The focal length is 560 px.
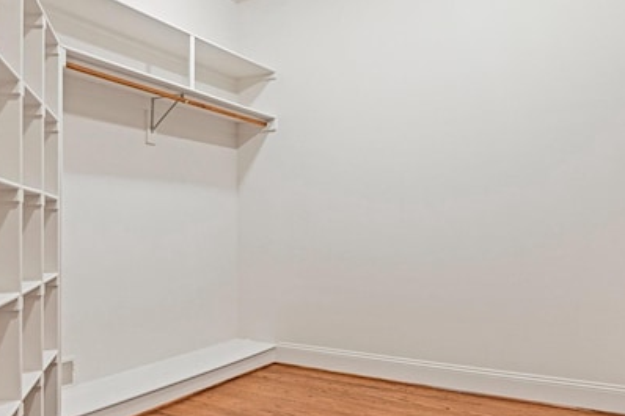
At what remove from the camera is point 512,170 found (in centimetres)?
321

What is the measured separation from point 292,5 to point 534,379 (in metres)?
2.82

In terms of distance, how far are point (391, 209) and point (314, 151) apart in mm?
670

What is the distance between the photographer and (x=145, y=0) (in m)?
3.30

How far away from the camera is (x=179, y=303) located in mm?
3493

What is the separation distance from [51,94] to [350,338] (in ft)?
7.51

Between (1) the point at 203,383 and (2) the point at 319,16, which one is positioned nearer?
(1) the point at 203,383

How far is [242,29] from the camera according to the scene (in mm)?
4111

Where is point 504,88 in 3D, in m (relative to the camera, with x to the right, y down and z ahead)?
(1.08, -0.67, 3.25)

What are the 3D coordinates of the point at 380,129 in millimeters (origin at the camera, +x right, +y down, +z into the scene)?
(425, -492, 3584)

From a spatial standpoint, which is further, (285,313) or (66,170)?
(285,313)

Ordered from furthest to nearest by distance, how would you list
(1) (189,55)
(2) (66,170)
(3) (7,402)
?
(1) (189,55) → (2) (66,170) → (3) (7,402)

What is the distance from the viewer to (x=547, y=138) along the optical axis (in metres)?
3.13

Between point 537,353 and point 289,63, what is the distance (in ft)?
7.92

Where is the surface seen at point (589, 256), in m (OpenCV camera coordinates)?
(1.45, 0.26, 3.02)

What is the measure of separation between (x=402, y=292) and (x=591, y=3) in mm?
1868

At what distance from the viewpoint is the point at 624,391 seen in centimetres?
288

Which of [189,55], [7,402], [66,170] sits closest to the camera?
[7,402]

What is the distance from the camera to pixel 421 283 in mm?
3429

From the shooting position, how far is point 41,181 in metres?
2.03

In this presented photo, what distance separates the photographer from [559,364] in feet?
10.0

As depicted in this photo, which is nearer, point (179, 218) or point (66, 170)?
point (66, 170)

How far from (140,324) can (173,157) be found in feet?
3.42
